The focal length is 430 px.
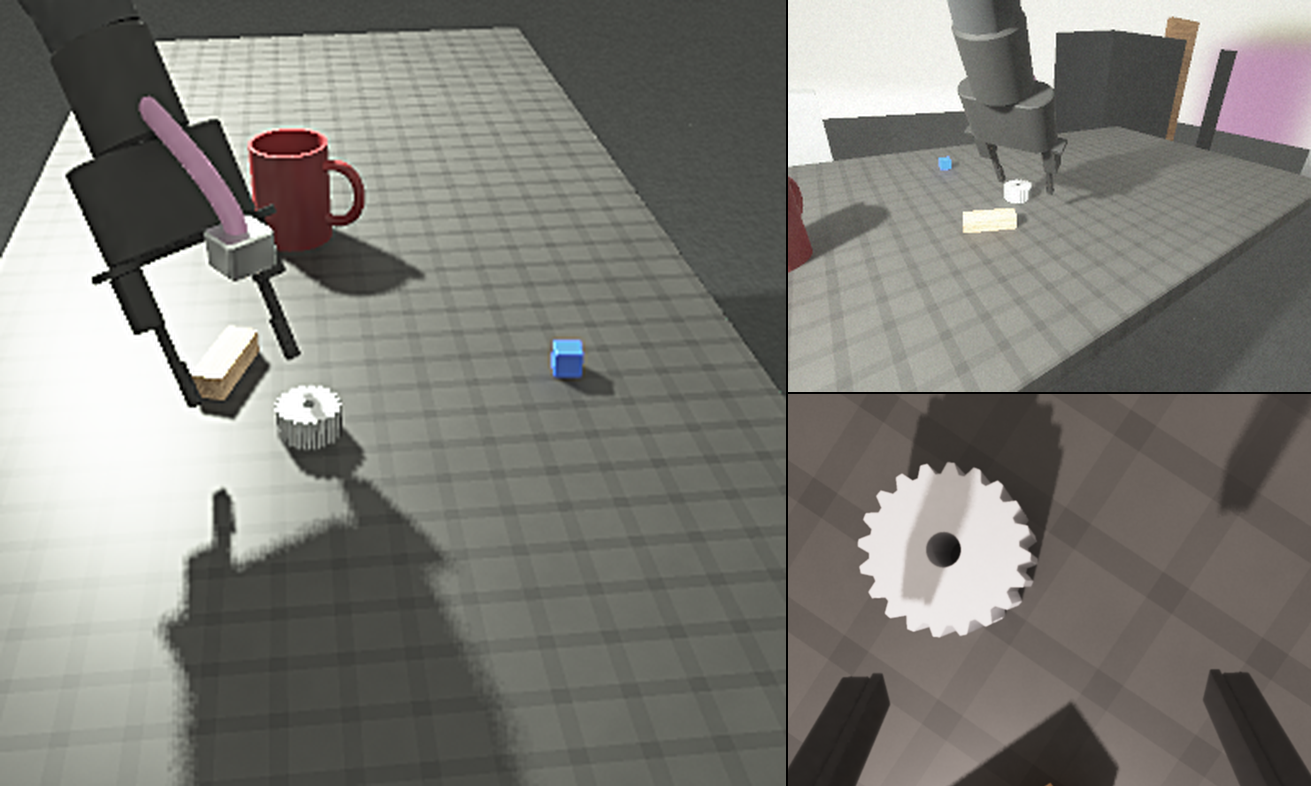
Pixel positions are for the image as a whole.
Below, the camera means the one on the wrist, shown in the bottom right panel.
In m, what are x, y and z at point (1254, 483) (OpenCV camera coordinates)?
(0.060, -0.031, 0.126)

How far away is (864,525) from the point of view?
0.13 m

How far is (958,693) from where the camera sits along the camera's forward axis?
131mm

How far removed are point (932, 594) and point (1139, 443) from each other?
0.243ft

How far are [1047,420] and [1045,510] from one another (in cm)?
2.7

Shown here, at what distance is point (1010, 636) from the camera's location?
130 millimetres

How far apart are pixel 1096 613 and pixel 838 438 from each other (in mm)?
95

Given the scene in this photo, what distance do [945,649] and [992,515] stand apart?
0.05m

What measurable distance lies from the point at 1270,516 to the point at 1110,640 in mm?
59

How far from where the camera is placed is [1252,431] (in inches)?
4.94

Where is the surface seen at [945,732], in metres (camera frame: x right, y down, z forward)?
(-0.031, 0.043, 0.131)

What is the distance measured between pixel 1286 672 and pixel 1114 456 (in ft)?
0.27

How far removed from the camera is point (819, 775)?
7.0cm

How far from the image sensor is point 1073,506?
0.421 feet

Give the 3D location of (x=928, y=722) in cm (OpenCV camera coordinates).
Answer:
(-3.7, 4.0, 13.2)

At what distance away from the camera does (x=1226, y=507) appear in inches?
4.96

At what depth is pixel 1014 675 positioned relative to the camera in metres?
0.13

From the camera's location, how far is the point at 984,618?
108 mm
